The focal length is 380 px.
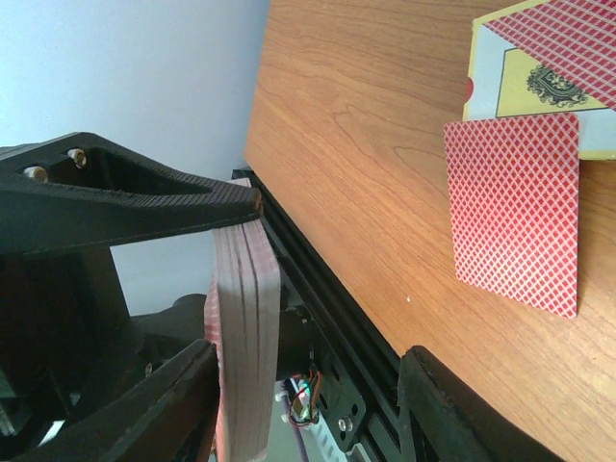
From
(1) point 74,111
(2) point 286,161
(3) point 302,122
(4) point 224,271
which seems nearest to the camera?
(4) point 224,271

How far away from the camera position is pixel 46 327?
124 millimetres

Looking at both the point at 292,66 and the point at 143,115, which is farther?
the point at 143,115

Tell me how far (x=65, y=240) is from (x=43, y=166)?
26 mm

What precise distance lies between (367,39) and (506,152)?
6.37 inches

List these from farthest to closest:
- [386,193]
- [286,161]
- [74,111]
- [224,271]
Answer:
[74,111] > [286,161] > [386,193] > [224,271]

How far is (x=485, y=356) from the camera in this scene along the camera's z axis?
20.0cm

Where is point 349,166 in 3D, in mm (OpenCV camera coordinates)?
(33, -52, 303)

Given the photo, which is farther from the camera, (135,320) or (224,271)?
(135,320)

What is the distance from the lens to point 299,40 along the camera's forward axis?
369 millimetres

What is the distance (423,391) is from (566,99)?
5.12 inches

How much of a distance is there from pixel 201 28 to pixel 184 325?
408mm

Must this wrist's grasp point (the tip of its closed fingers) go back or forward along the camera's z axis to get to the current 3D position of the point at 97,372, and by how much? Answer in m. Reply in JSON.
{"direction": "forward", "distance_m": 0.053}

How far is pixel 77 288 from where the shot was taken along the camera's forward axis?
5.62 inches

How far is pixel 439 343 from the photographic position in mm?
228

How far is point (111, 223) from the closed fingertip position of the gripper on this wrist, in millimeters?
65

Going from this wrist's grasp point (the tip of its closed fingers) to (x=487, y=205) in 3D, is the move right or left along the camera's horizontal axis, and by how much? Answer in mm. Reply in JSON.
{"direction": "right", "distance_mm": 86}

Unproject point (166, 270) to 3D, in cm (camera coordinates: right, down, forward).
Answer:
(-23.7, 6.8, 63.1)

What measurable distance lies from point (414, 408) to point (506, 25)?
16.3cm

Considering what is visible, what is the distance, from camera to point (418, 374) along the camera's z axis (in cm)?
7.8

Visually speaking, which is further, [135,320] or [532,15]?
[135,320]

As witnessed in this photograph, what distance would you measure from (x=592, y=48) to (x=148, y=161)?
16.4 cm

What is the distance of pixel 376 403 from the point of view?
0.945ft

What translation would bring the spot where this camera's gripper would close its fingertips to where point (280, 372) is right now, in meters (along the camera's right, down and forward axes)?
(-0.026, 0.095, 0.244)

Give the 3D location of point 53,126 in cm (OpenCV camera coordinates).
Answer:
(-30.6, -12.4, 44.7)

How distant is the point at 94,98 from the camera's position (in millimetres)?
449

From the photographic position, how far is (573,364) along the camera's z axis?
0.16m
